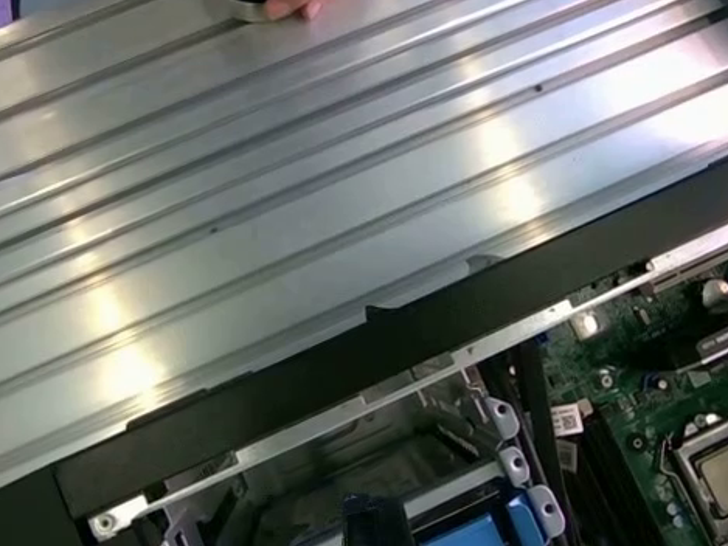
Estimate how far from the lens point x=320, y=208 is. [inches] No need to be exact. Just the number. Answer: 15
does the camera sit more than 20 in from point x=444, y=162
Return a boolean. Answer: False
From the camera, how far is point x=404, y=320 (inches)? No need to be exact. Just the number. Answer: 8
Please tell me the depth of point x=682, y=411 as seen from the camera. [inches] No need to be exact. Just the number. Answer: 14
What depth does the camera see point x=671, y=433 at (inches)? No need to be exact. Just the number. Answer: 14
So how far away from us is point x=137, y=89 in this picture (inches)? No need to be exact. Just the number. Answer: 15
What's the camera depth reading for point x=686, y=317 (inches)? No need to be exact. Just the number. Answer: 15
